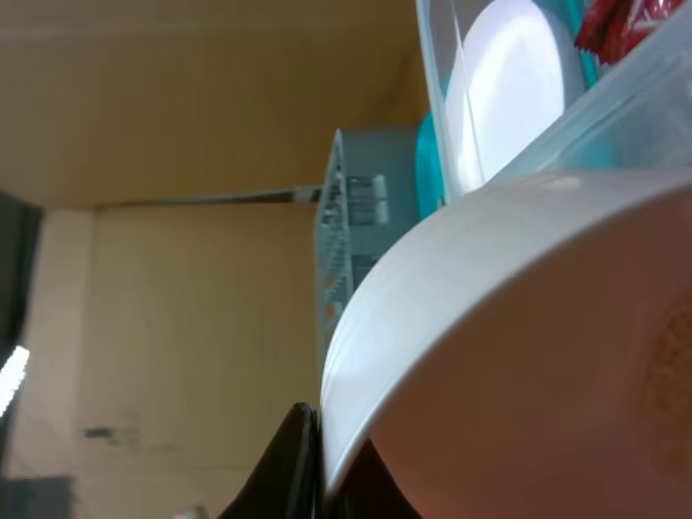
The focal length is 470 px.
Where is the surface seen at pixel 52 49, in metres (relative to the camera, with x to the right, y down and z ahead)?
(-0.360, -0.258, 0.548)

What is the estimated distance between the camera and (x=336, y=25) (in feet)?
1.813

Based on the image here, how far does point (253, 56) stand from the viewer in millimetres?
598

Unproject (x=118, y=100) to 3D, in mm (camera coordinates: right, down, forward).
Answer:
(-337, -236, 672)

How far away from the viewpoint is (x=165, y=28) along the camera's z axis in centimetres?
52.9

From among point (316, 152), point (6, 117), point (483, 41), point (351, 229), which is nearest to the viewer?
point (483, 41)

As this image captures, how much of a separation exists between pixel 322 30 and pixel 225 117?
25.9 cm

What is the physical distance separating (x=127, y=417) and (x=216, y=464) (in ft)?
0.770

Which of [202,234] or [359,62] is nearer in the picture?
[359,62]

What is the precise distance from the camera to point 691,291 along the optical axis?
116mm

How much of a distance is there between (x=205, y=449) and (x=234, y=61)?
2.824ft

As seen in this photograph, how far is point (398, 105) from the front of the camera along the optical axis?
0.750 metres

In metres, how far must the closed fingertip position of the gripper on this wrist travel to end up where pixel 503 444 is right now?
0.071

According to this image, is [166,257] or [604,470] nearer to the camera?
[604,470]

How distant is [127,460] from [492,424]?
1.120m

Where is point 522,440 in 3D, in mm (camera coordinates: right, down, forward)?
(51, 53, 139)

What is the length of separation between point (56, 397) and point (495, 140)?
110.8 cm

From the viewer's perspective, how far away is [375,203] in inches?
21.50

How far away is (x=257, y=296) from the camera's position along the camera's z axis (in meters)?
1.178

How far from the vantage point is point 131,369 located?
1.079m

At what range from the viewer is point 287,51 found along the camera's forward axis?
595 millimetres

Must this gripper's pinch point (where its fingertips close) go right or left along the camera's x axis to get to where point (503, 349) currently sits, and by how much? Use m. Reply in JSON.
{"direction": "right", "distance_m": 0.048}

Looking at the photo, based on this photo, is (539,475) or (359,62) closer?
(539,475)

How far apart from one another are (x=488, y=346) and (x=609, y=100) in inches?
6.69

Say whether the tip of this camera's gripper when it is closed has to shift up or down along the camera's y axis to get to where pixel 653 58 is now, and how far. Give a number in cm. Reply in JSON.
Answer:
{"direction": "up", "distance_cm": 12.1}

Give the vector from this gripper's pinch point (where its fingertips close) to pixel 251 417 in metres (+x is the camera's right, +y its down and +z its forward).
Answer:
(-0.221, 0.342, 1.011)

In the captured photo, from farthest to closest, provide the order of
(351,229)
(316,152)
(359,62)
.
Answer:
1. (316,152)
2. (359,62)
3. (351,229)
